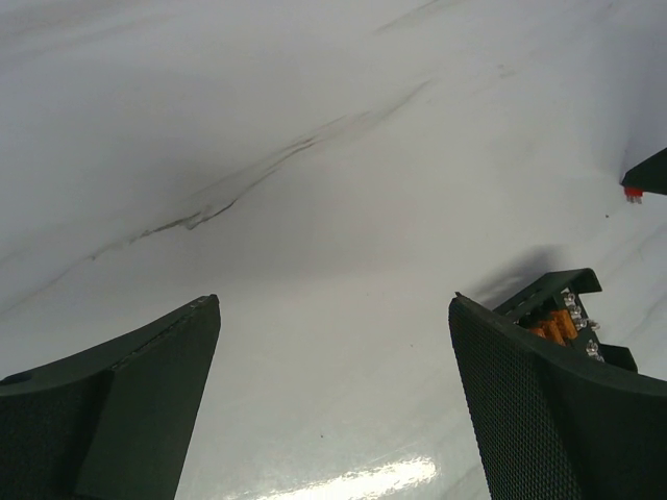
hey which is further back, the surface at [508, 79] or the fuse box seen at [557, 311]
surface at [508, 79]
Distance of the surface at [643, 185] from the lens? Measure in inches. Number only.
12.7
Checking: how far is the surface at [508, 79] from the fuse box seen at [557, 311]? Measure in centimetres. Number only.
18.0
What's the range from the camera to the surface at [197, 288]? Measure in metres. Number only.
0.220
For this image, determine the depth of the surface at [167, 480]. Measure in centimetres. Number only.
10.9
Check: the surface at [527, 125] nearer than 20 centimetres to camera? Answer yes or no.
no
